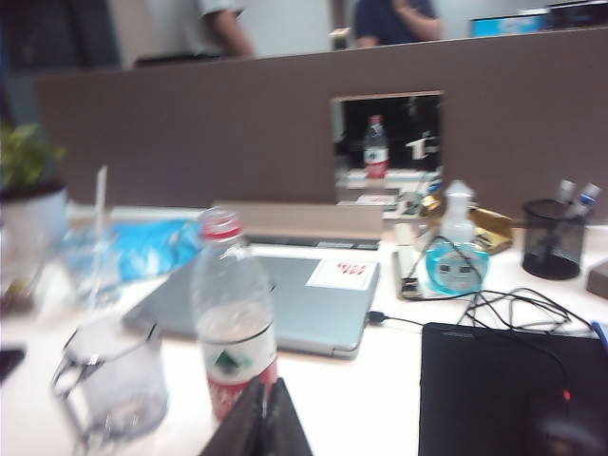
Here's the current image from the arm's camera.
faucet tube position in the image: Faucet tube not found.
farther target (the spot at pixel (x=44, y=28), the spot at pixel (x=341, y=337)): The spot at pixel (x=44, y=28).
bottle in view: Yes.
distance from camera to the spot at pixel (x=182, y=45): 258.9 centimeters.
